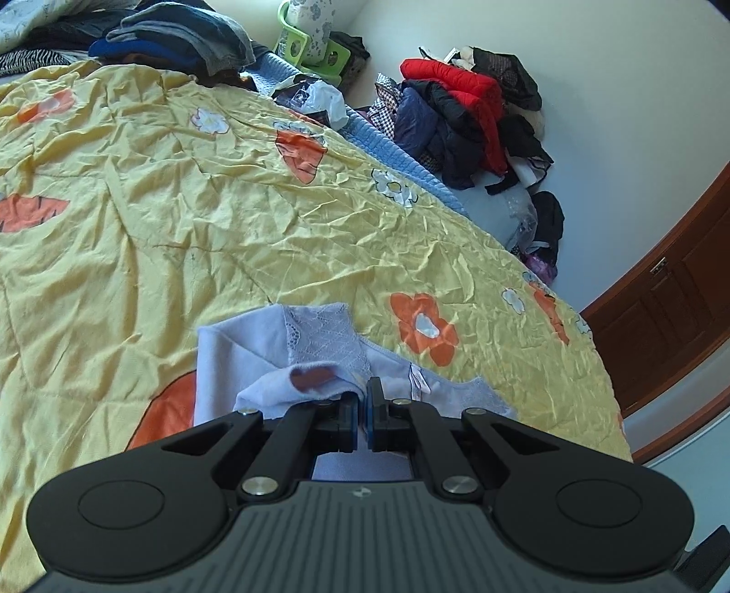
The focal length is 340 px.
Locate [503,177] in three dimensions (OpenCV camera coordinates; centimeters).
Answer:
(72.1, -63.8, 153.7)

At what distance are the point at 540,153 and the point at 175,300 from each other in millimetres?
1907

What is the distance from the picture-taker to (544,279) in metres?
1.73

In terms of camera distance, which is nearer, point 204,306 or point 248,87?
point 204,306

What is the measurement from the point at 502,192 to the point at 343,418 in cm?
171.2

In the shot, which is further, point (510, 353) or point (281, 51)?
point (281, 51)

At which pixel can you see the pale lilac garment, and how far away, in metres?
(237, 351), 0.223 metres

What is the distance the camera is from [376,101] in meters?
1.45

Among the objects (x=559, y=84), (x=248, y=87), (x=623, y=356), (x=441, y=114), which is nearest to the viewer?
(x=248, y=87)

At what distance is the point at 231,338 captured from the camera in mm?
229

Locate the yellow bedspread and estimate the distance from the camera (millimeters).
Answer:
(182, 219), 268 millimeters

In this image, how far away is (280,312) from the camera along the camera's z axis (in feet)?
0.85

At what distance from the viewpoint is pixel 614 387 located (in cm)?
184.9

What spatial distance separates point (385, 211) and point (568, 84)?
194.5 centimetres

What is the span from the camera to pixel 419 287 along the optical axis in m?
0.42

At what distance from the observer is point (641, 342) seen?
5.496 ft

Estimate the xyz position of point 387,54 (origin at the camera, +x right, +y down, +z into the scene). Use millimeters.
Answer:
(191, -1803, 1987)

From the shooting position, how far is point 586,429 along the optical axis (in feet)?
1.49

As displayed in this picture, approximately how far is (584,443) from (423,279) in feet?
1.23
